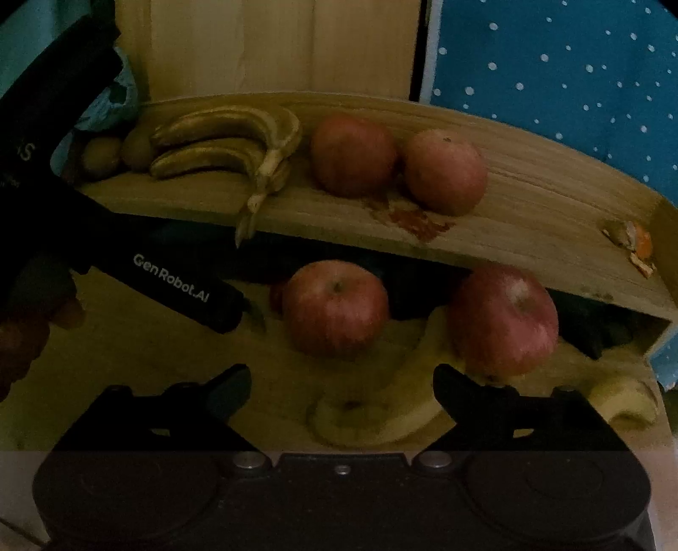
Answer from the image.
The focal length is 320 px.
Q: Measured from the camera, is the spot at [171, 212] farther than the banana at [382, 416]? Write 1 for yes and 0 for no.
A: 1
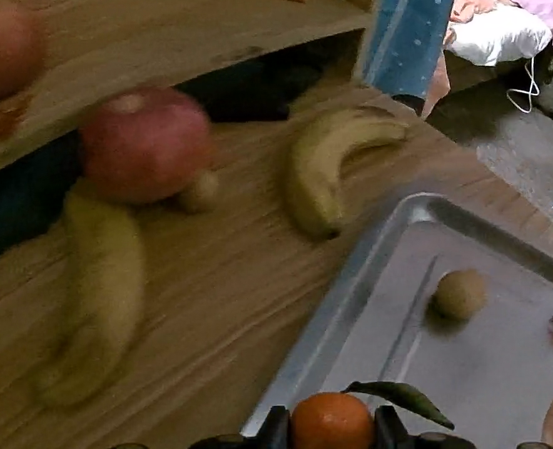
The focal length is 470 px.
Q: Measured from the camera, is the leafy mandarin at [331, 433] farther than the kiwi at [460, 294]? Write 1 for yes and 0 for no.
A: 0
